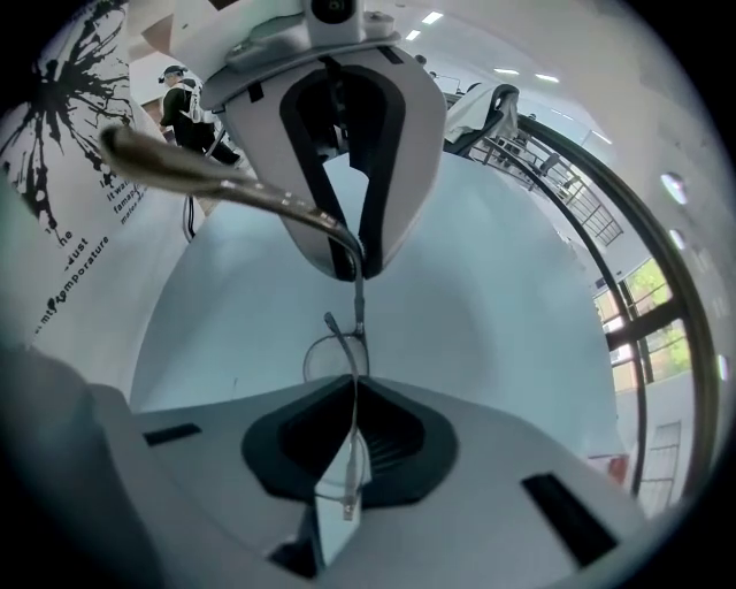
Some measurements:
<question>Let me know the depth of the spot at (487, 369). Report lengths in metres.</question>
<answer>In this image, the depth of the spot at (487, 369) is roughly 0.146 metres.</answer>
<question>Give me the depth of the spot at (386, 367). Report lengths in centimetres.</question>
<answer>The distance from the camera to the spot at (386, 367) is 14.4 centimetres.</answer>
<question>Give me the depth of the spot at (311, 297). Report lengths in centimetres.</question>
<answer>The spot at (311, 297) sits 16.9 centimetres from the camera.</answer>
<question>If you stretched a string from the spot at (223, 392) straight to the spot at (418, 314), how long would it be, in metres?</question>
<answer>As the crow flies, the spot at (223, 392) to the spot at (418, 314) is 0.198 metres.</answer>
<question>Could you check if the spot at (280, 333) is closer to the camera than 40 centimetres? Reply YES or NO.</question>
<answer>YES</answer>
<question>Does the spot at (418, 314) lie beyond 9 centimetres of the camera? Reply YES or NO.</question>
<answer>YES</answer>
